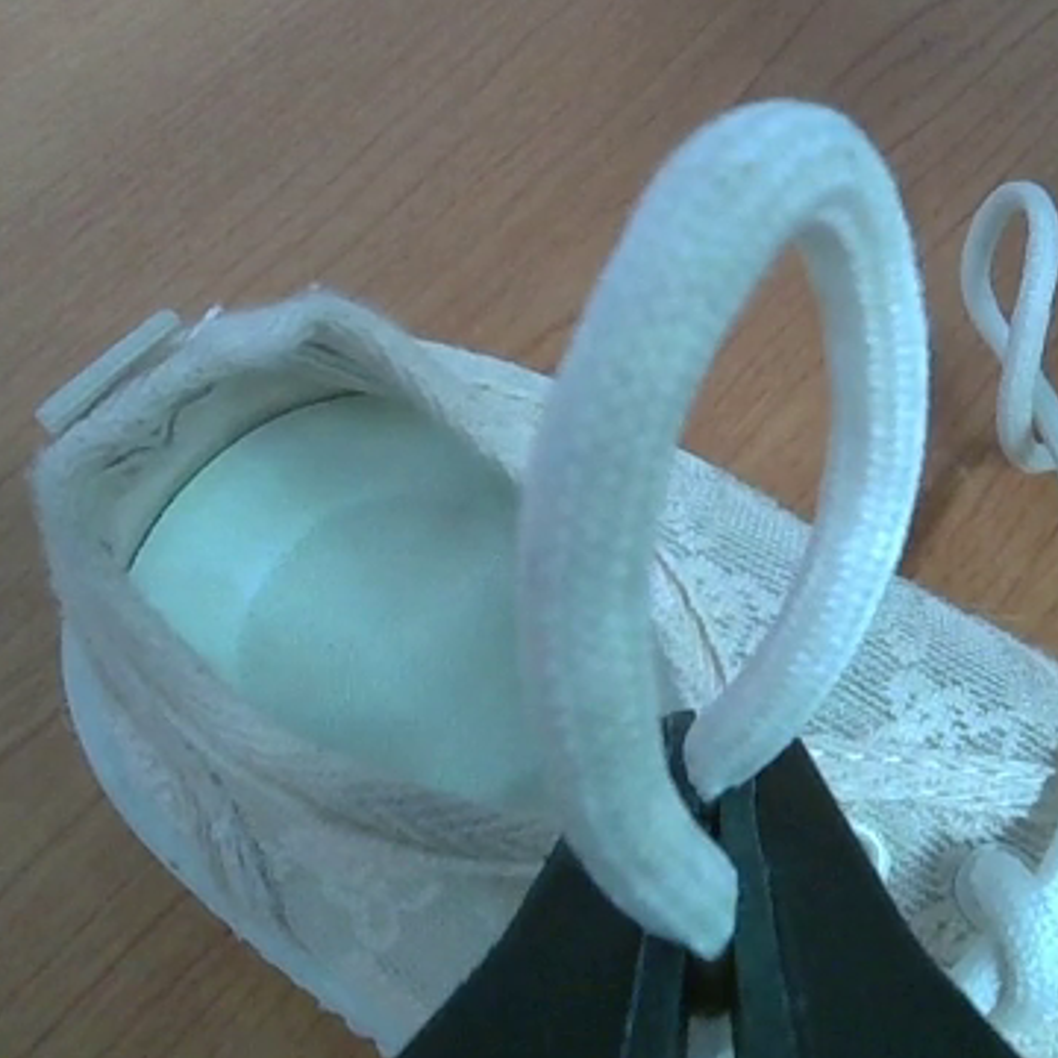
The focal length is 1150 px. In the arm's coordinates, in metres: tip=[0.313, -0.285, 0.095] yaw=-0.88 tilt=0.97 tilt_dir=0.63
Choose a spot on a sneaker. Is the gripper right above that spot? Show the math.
Sneaker: pixel (365, 562)
Where the gripper would land: (667, 909)
Error right in the picture ≈ -0.038 m
Error up in the picture ≈ 0.031 m
Picture right, in the arm's axes = (cos(yaw), sin(yaw)) = (cos(-0.88), sin(-0.88)) = (0.637, -0.771)
Picture up, in the arm's axes = (-sin(yaw), cos(yaw)) = (0.771, 0.637)
Move = error right × picture right + error up × picture up = -0.038 × (0.637, -0.771) + 0.031 × (0.771, 0.637) = (0.000, 0.049) m
New position = tip + move = (0.313, -0.285) + (0.000, 0.049) = (0.313, -0.236) m
Length of the move = √(0.000² + 0.049²) = 0.049 m
Lined up (within 0.02 m)? 0.049 ≥ 0.02, so no
